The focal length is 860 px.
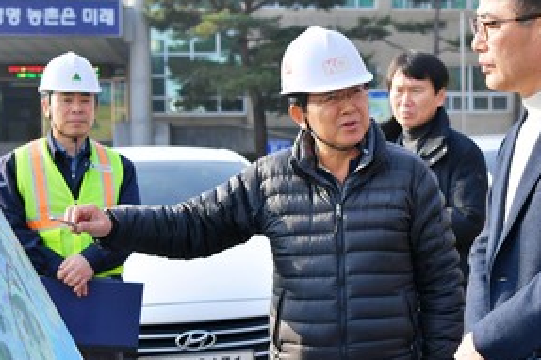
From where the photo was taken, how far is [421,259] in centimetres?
280

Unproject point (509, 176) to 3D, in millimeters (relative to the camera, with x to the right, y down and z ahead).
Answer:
(611, -10, 2147)

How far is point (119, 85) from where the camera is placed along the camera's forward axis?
33.4 metres

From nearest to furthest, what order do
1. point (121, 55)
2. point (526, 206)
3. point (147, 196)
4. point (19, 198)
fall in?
point (526, 206) → point (19, 198) → point (147, 196) → point (121, 55)

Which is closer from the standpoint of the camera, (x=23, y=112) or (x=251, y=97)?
(x=251, y=97)

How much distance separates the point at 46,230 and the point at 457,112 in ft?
114

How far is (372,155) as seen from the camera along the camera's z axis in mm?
2754

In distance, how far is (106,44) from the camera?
28144mm

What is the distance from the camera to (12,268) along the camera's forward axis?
1.79m

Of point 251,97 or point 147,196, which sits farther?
point 251,97

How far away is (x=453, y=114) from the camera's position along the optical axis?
36.8m

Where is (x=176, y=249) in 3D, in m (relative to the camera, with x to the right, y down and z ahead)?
(-0.31, 0.23, 2.85)

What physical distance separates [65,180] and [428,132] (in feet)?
5.21

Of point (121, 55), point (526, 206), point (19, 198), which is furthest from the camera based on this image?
point (121, 55)

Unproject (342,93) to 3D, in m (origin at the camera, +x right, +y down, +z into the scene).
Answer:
(0.23, -0.28, 2.73)

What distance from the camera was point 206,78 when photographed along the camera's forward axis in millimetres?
28019

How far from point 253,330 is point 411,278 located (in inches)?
80.7

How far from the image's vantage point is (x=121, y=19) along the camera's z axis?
2519 cm

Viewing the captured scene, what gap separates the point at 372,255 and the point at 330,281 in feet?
0.51

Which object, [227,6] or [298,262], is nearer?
[298,262]

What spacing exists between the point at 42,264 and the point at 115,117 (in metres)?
30.7

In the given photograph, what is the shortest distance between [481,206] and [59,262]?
1.82 meters

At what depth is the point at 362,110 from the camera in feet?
9.04
